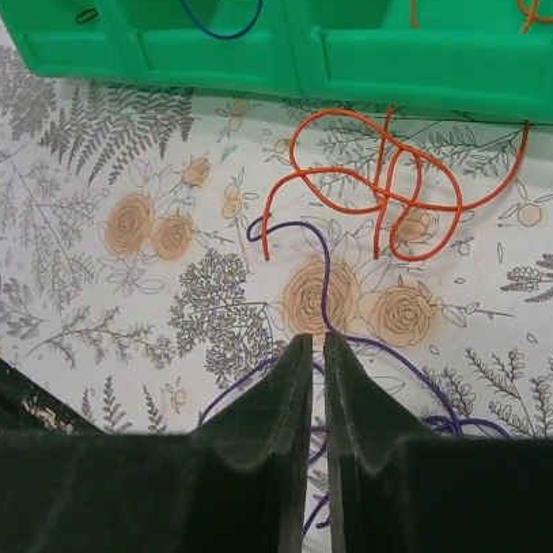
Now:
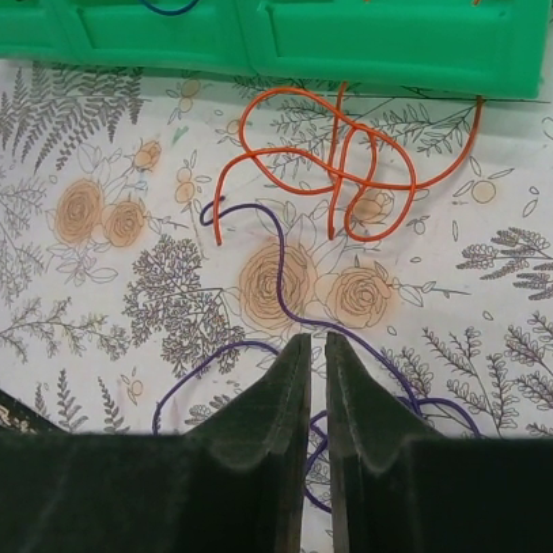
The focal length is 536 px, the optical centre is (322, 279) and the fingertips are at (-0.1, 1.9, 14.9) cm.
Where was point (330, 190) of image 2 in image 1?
[375, 210]
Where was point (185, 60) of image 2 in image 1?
[236, 81]
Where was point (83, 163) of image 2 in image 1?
[134, 178]
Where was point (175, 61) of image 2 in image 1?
[227, 83]
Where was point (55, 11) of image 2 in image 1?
[115, 34]
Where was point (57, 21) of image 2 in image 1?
[117, 43]
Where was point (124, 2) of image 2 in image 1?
[181, 26]
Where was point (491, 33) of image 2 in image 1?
[540, 59]
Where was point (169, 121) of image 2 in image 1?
[218, 139]
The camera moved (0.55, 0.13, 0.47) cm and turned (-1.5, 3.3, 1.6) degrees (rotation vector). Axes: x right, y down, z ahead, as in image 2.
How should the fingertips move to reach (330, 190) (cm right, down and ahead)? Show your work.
Match in image 1: (375, 210)
Lens distortion: small
Without the rotation = (375, 210) rotated by (1.5, -3.3, -1.6) degrees = (342, 195)
Disparity in x = 342 - 330 = 12 px
Pixels from centre = 342 - 322 = 20 px
Depth = (focal length · move right - pixels from centre · move ahead) / disparity = (536 · 0.55 - 20 · 0.47) / 12 = (294.8 - 9.4) / 12 = 285.4 / 12 = 23.8 cm
Right of the camera = (x - centre x) · depth / focal length = (330 - 322) · 23.8 / 536 = 0.4 cm
Down from the camera = (y - centre y) · depth / focal length = (190 - 279) · 23.8 / 536 = -4.0 cm
From the fingertips = (right, down, depth) - fingertips = (0.4, -4.0, 23.8) - (-0.1, 1.9, 14.9) = (0.5, -5.9, 8.9) cm
Would closing now pinch that exact spot? no
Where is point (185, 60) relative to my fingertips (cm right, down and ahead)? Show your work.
Match in image 1: (236, 81)
Lens distortion: small, but there's too little parallax to triangulate reliably
Depth ≈ 25.1 cm
Right of the camera = (x - centre x) · depth / focal length = (185 - 322) · 25.1 / 536 = -6.4 cm
Down from the camera = (y - centre y) · depth / focal length = (60 - 279) · 25.1 / 536 = -10.3 cm
From the fingertips = (right, down, depth) - fingertips = (-6.4, -10.3, 25.1) - (-0.1, 1.9, 14.9) = (-6.3, -12.2, 10.2) cm
Would closing now pinch that exact spot? no
